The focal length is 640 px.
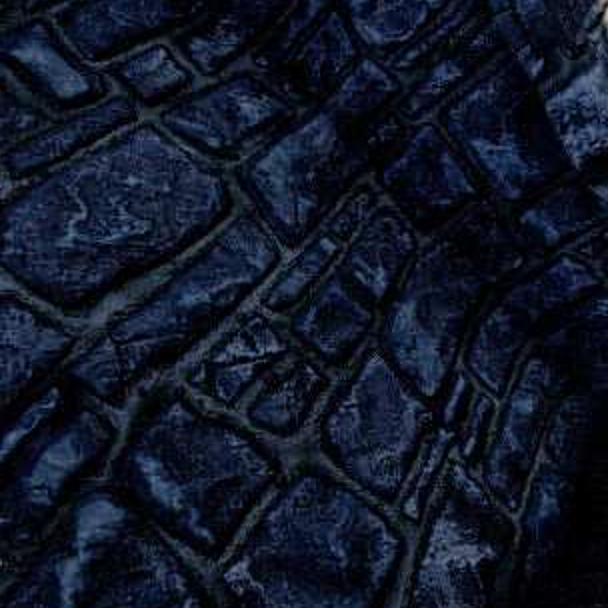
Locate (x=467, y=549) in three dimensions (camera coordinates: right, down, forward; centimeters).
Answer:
(95, 140, 359)

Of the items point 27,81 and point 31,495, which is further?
point 27,81

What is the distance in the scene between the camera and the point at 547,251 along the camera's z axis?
430cm

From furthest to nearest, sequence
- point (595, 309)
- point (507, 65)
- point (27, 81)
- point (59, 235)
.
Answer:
point (595, 309), point (507, 65), point (27, 81), point (59, 235)

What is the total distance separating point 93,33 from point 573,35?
2.68m

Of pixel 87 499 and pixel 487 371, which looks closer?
pixel 87 499

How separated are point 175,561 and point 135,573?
160 mm

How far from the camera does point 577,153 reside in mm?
3514

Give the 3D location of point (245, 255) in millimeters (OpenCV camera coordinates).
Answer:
(-295, -274, 3620)

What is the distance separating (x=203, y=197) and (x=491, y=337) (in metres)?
2.24

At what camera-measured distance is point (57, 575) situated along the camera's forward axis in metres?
2.56

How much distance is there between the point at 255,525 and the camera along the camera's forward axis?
9.89 feet

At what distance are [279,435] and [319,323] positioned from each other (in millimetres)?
722

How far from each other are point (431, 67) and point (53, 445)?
2.95 m

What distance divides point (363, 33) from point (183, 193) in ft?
5.18

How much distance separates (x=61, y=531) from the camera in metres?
2.62

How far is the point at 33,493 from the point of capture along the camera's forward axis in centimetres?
263

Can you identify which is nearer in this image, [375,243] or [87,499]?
[87,499]

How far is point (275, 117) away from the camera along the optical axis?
4216 millimetres

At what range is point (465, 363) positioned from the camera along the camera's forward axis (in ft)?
13.9

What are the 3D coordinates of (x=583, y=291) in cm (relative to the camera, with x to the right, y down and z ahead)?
(202, -9, 435)

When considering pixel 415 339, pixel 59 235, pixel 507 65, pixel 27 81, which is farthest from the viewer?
pixel 415 339

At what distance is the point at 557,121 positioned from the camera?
3.52 meters
